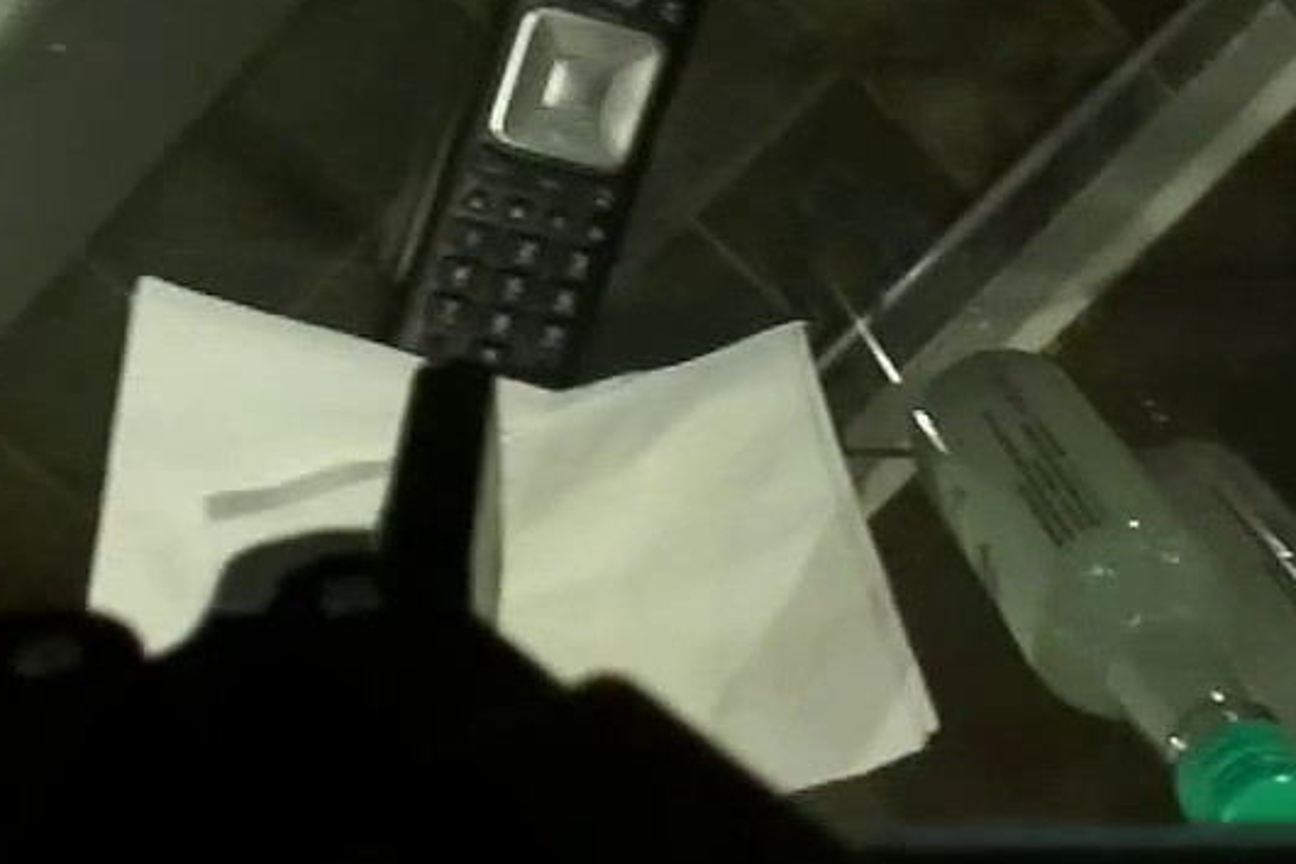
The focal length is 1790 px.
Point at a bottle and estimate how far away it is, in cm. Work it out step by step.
Position in the image: (1075, 543)
Edge pixels: (1032, 667), (1201, 555)
Apparent size = √((1201 − 1032)² + (667 − 555)²) = 203 px
Physical size ≈ 4.5 cm
Depth = focal length × physical size ÷ apparent size = 1790 × 4.5 ÷ 203 = 39.7 cm
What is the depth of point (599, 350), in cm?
46.4
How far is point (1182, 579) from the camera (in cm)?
38.0
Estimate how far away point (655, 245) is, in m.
0.46
